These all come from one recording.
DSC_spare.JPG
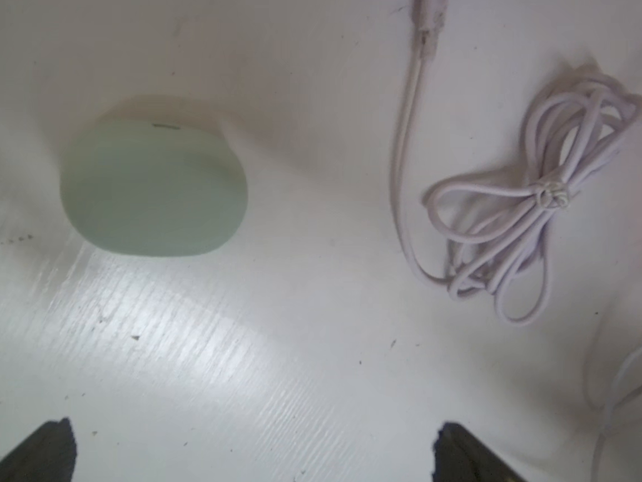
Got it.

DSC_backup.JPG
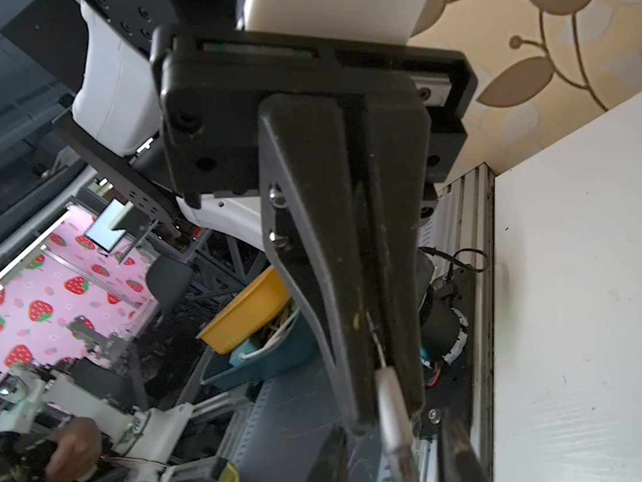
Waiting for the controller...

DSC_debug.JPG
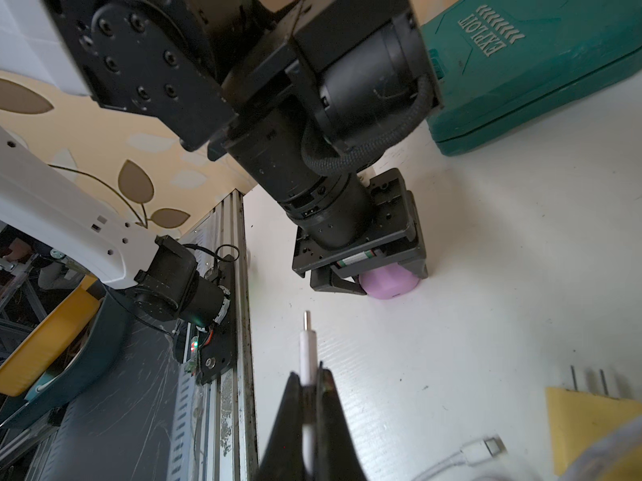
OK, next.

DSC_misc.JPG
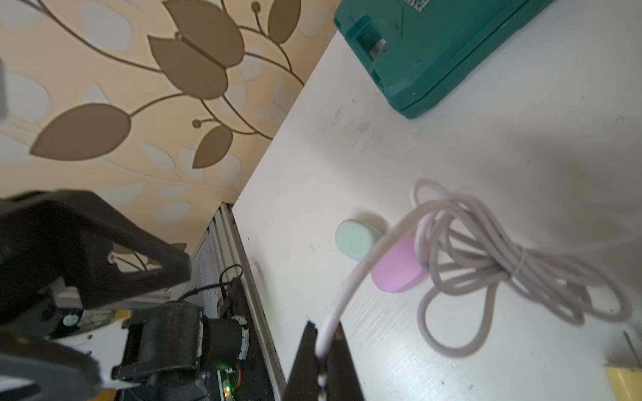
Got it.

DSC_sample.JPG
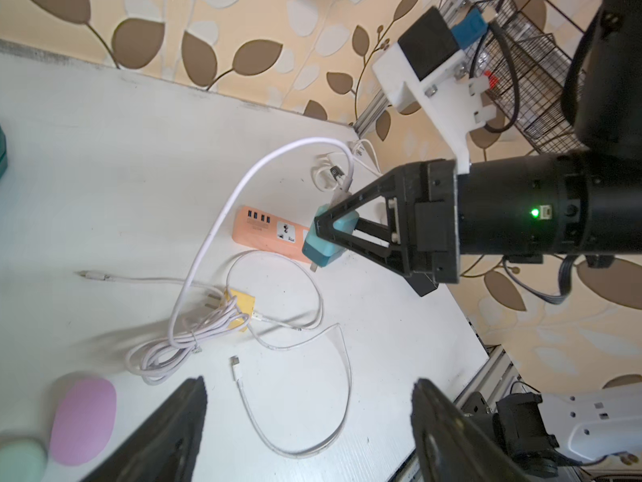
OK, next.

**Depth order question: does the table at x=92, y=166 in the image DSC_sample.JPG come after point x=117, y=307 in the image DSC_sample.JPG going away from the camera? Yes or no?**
Yes

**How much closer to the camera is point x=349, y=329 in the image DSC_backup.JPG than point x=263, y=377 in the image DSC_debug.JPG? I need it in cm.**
21

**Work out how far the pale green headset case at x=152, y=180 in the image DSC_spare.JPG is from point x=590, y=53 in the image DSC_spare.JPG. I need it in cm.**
23

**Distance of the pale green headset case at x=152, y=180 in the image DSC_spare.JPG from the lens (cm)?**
10

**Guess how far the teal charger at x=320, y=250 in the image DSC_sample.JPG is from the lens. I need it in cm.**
23

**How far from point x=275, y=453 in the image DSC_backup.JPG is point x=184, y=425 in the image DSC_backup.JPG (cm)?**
42

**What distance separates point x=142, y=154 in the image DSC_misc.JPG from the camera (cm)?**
49

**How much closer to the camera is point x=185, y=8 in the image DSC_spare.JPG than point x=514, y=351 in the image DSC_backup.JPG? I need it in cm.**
25

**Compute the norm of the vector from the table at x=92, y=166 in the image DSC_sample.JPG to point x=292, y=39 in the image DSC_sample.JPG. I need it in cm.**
47

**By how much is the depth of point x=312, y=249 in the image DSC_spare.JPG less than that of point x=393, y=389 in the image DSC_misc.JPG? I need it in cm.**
6

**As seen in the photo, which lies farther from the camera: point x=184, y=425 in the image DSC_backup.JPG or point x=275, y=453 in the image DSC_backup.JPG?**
point x=184, y=425 in the image DSC_backup.JPG

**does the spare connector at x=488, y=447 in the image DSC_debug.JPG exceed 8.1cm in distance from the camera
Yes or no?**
Yes

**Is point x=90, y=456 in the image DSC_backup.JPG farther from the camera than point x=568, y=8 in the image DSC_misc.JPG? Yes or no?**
Yes

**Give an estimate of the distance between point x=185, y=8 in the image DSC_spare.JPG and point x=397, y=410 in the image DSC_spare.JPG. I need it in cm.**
22

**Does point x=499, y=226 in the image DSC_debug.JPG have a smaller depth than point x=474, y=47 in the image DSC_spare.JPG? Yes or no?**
No

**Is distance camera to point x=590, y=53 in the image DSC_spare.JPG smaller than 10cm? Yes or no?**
No

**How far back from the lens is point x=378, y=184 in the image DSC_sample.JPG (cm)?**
18

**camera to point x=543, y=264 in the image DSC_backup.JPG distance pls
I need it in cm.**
39

